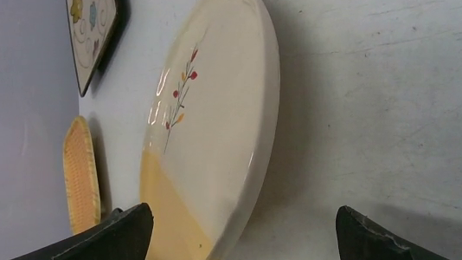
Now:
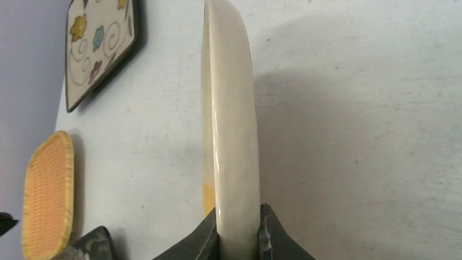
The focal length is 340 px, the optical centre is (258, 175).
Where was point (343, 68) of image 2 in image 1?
[307, 11]
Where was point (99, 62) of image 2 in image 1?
[97, 41]
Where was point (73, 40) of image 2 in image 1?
[74, 21]
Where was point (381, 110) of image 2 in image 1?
[350, 59]
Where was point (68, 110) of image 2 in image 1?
[82, 94]
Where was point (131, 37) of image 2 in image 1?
[114, 9]
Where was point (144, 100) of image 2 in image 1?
[137, 76]
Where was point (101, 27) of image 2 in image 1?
[93, 3]
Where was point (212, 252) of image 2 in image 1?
on the gripper
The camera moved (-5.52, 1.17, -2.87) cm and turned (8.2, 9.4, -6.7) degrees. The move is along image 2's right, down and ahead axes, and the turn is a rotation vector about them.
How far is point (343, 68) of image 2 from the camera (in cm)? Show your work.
Match in image 1: (307, 11)
Lens distortion: small
Without the rotation = (307, 11) rotated by (-8.2, -9.4, 6.7) degrees = (265, 72)
Shift in x = 265 - 343 = -78 px
Pixels from centre = 265 - 258 = 7 px
Depth = (focal length * move right - pixels from centre * move ahead) / shift = (340 * (-5.52) - 7 * (-2.87)) / (-78) = (-1876.8 - (-20.09)) / (-78) = -1856.71 / (-78) = 23.8 cm
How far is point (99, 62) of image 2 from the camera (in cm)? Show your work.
Match in image 1: (97, 41)
Lens distortion: small
Without the rotation = (97, 41) rotated by (-8.2, -9.4, 6.7) degrees = (48, 64)
Shift in x = 48 - 99 = -51 px
Pixels from centre = 48 - 258 = -210 px
Depth = (focal length * move right - pixels from centre * move ahead) / shift = (340 * (-5.52) - (-210) * (-2.87)) / (-51) = (-1876.8 - 602.7) / (-51) = -2479.5 / (-51) = 48.6 cm
